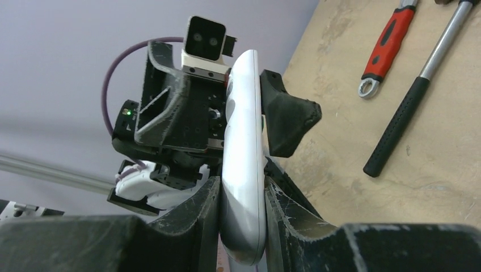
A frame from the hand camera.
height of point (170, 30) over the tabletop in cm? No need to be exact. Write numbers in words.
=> Thirty centimetres
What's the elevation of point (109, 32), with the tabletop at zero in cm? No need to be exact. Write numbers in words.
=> Forty-two centimetres
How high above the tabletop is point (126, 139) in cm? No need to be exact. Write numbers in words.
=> Twenty-eight centimetres
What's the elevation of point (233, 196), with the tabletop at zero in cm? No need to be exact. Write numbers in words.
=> Twenty-two centimetres
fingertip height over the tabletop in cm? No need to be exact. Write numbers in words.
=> Twenty-one centimetres
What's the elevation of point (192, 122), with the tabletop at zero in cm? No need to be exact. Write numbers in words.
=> Twenty-three centimetres
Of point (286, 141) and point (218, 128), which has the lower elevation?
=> Point (286, 141)
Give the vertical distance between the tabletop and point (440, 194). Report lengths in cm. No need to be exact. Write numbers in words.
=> Zero centimetres
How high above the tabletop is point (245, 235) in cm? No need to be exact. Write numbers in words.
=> Twenty-one centimetres
